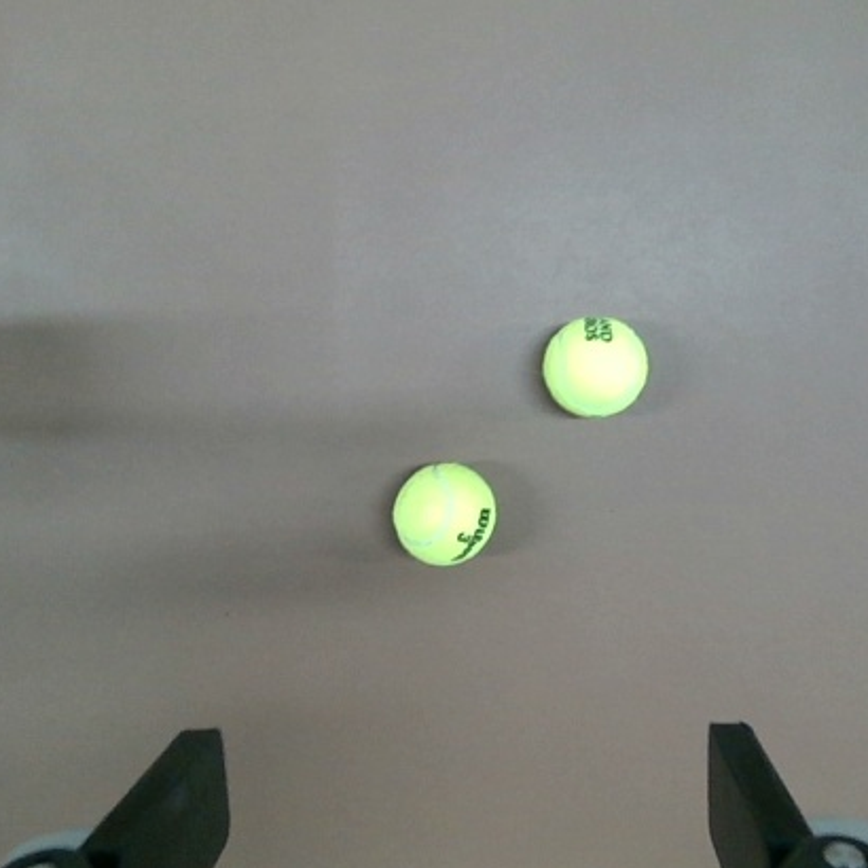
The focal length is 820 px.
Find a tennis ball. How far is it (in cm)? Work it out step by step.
Pixel: (443, 507)
Edges: (396, 529), (492, 497)
Size in pixels = √((492 − 396)² + (529 − 497)²) = 101 px
Actual size ≈ 6.6 cm
Depth = focal length × actual size ÷ size in pixels = 820 × 6.6 ÷ 101 = 53.6 cm
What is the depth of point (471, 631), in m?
0.60
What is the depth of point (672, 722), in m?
0.61
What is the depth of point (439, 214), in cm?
55.4
